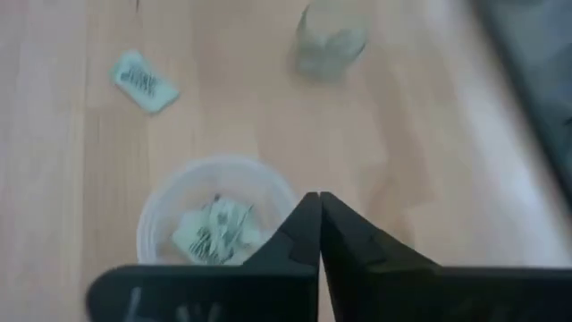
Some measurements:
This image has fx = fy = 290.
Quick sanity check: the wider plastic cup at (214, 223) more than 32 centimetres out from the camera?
no
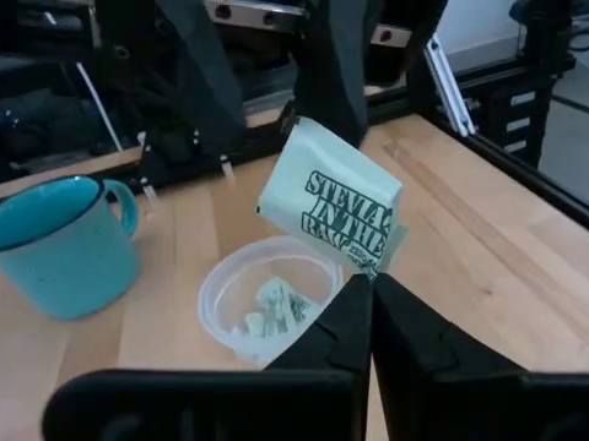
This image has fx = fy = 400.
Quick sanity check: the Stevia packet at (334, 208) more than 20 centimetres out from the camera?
no
